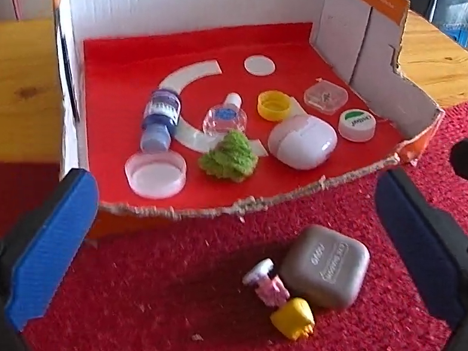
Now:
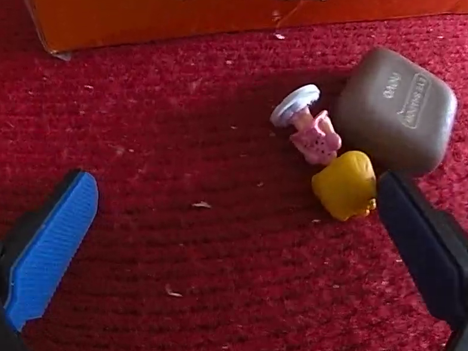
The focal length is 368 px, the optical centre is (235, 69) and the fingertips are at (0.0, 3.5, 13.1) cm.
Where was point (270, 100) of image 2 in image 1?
[239, 270]
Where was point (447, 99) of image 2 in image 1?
[361, 256]
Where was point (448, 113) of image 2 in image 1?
[360, 267]
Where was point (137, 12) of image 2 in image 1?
[143, 222]
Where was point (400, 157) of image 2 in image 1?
[326, 301]
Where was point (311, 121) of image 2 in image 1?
[269, 282]
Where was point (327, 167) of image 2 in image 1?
[280, 308]
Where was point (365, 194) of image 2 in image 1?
[305, 323]
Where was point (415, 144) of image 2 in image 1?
[334, 293]
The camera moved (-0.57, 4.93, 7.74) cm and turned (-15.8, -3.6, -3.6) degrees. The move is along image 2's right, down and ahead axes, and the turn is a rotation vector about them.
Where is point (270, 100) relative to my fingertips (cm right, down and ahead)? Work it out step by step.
In image 1: (239, 270)
Lens distortion: too large to triangulate
Estimated depth ≈ 14.9 cm
Right of the camera = (x - centre x) × depth / focal length = (270 - 235) × 14.9 / 368 = 1.4 cm
Down from the camera = (y - centre y) × depth / focal length = (100 - 69) × 14.9 / 368 = 1.3 cm
Offset = (right, down, depth) - fingertips = (1.4, 1.3, 14.9) - (0.0, 3.5, 13.1) = (1.4, -2.2, 1.8) cm
Between the fingers? no
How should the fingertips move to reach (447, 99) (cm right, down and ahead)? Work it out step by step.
In image 1: (361, 256)
Lens distortion: too large to triangulate
Estimated depth ≈ 13.6 cm
Right of the camera ≈ 8.9 cm
Down from the camera ≈ 1.3 cm
Offset = (right, down, depth) - fingertips = (8.9, 1.3, 13.6) - (0.0, 3.5, 13.1) = (8.9, -2.2, 0.5) cm
Between the fingers? no
